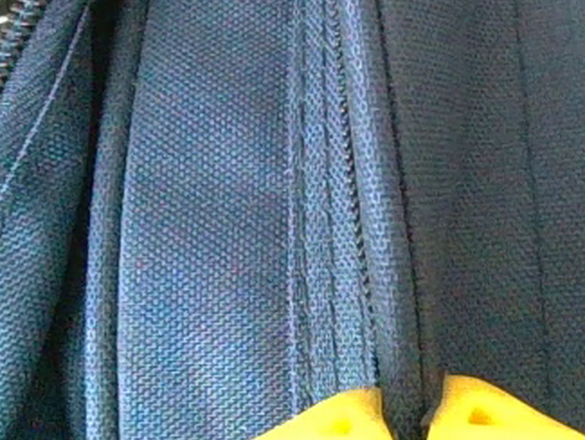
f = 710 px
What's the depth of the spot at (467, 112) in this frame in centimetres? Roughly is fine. 11
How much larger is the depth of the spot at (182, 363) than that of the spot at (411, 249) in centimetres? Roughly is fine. 3
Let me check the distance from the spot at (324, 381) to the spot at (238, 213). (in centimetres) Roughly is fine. 3
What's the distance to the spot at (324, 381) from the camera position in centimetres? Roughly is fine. 11
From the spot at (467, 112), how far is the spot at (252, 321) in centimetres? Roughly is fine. 5
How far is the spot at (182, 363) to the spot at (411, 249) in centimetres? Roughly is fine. 5
